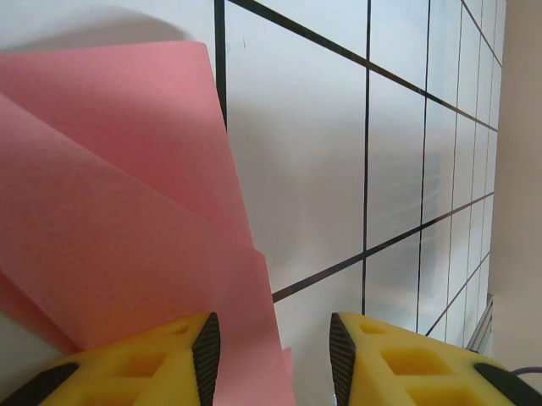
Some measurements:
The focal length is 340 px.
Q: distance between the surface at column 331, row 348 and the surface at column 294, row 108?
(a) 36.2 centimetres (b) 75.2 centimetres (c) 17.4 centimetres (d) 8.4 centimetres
(d) 8.4 centimetres
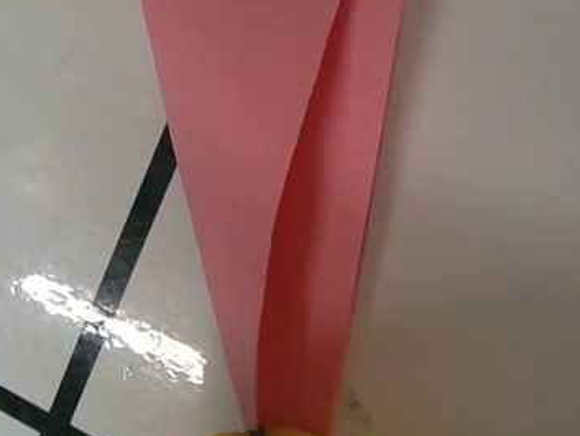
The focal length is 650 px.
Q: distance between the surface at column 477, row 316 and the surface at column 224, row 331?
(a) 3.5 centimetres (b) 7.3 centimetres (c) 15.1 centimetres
(a) 3.5 centimetres
